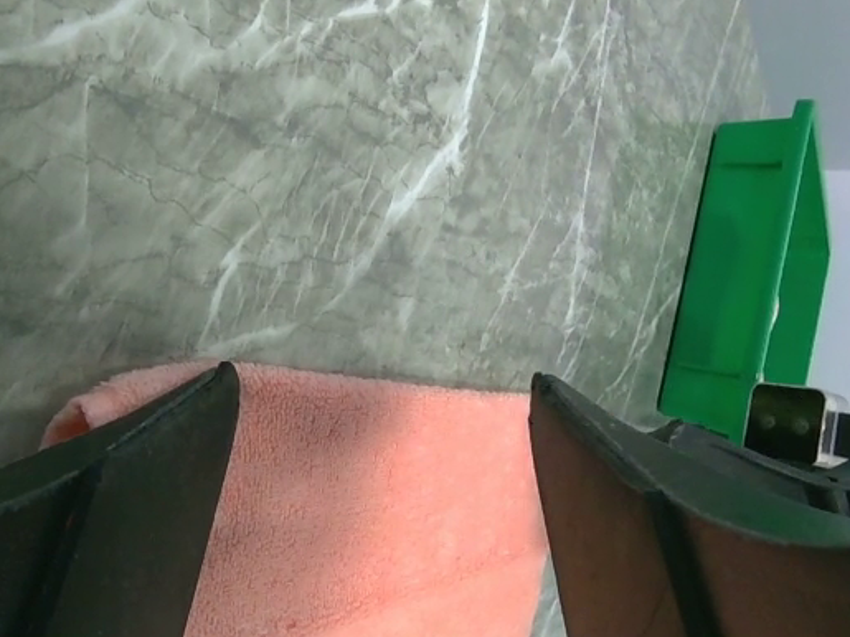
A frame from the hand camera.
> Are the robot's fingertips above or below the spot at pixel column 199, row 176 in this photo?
In the photo, the robot's fingertips are below the spot at pixel column 199, row 176.
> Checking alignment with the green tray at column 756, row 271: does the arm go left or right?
Right, I think.
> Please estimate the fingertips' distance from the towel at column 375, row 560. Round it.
8 cm from the fingertips.
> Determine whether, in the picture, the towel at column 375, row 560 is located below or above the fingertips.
The towel at column 375, row 560 appears below the fingertips in the picture.
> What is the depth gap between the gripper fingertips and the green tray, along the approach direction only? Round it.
Approx. 21 cm.
